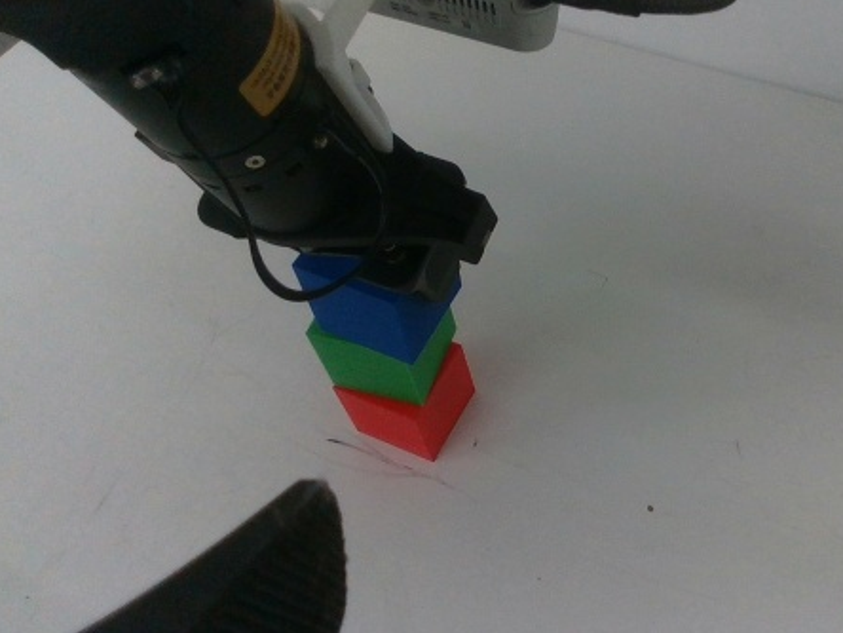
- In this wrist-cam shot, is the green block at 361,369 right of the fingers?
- No
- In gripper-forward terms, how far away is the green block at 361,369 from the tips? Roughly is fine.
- ~28 centimeters
